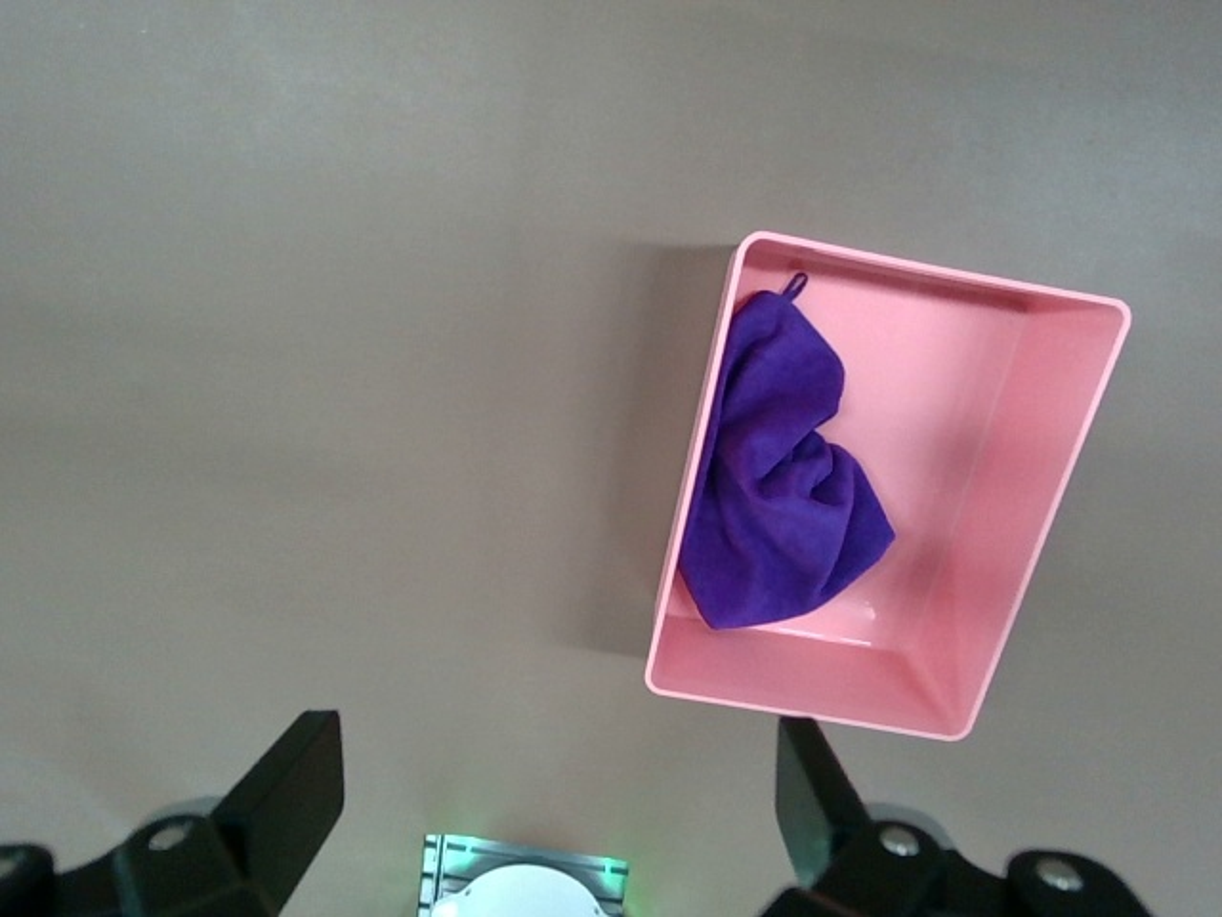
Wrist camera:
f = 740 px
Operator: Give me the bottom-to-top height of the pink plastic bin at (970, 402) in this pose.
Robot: about 9.4 cm
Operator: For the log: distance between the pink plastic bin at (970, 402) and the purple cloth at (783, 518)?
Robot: about 17.4 cm
